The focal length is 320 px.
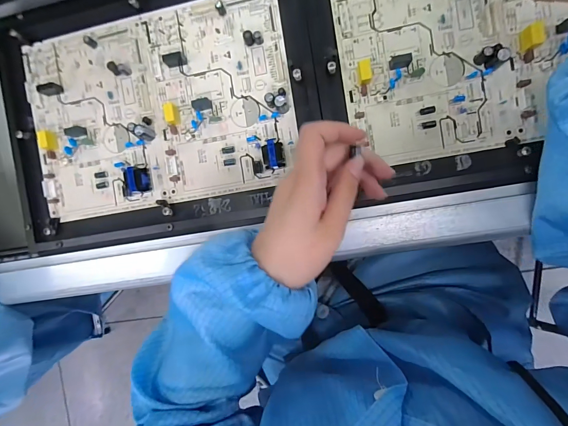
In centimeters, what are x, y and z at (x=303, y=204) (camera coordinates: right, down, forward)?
(1.3, -0.5, 21.7)

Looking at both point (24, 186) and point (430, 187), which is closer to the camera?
point (430, 187)

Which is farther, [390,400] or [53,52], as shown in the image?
[53,52]

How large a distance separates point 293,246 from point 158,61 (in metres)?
0.258

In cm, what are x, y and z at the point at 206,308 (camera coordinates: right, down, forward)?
(-5.8, 7.2, 23.6)

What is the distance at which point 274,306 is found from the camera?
0.683 feet

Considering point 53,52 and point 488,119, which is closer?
point 488,119

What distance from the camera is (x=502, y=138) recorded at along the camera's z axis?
0.992 ft

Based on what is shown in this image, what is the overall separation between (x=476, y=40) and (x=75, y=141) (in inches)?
16.32

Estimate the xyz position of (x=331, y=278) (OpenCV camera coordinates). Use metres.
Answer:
(0.074, 0.104, 0.505)

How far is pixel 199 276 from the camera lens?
0.222 metres

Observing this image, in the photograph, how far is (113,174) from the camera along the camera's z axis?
34.8 centimetres

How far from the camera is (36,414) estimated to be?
1.174 meters

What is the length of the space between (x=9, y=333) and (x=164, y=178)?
0.270 meters

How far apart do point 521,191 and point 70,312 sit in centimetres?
75.5

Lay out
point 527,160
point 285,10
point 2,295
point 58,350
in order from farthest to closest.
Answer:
point 58,350
point 2,295
point 285,10
point 527,160

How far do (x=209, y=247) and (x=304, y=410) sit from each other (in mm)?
147

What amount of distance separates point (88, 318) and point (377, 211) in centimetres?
67.4

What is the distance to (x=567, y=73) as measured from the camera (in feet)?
0.794

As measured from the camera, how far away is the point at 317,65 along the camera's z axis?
1.029 ft

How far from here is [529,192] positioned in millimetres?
288

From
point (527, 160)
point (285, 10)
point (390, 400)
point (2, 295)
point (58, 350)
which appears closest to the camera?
point (390, 400)

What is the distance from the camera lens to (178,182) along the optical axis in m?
0.339
